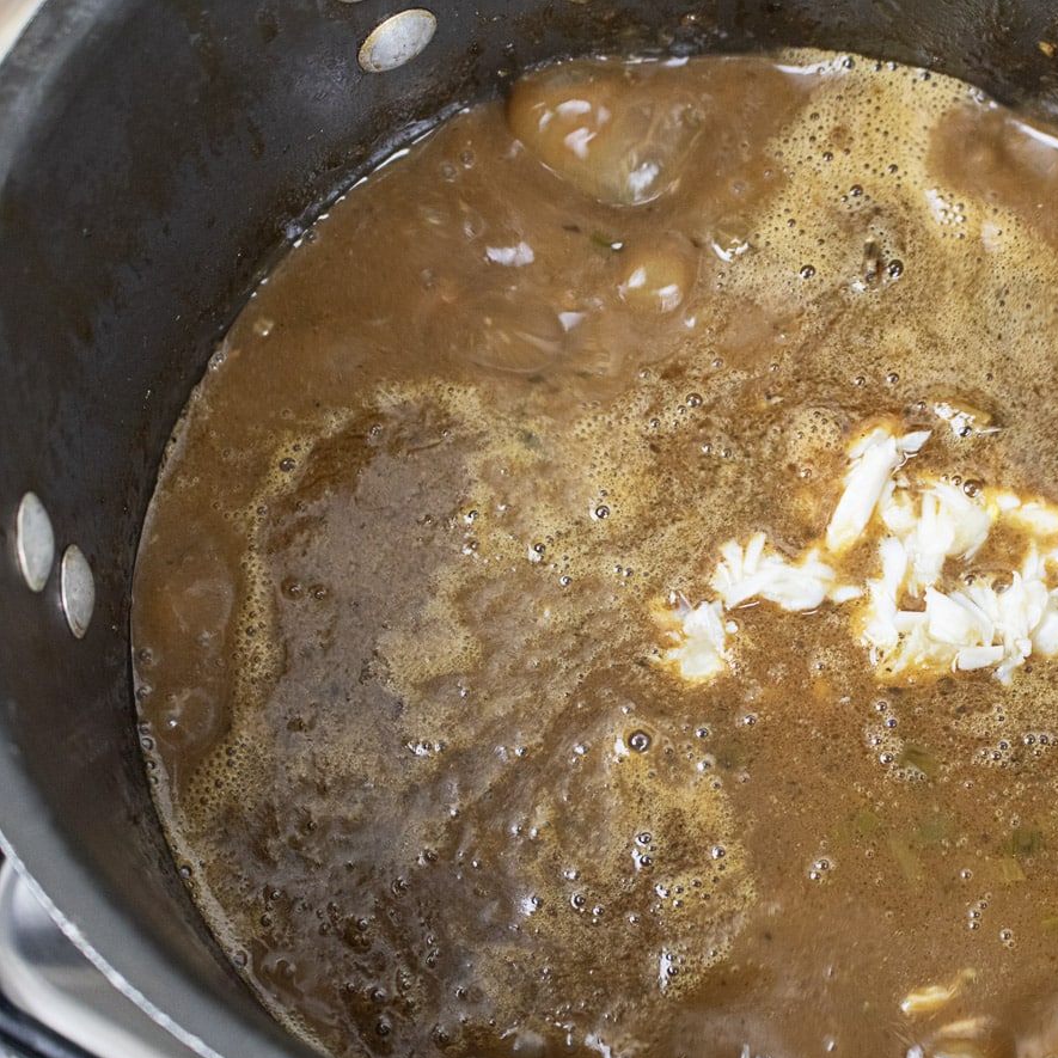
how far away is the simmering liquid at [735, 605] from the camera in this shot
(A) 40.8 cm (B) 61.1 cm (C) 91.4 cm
(A) 40.8 cm

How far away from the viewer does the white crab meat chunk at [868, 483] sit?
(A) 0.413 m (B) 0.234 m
(A) 0.413 m

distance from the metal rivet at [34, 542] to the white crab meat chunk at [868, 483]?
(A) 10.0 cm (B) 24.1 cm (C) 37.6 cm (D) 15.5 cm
(D) 15.5 cm

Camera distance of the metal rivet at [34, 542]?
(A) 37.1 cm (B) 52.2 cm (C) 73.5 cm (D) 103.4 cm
(A) 37.1 cm

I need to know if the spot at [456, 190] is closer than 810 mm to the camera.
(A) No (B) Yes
(B) Yes

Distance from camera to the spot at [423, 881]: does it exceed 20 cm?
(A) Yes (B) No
(A) Yes

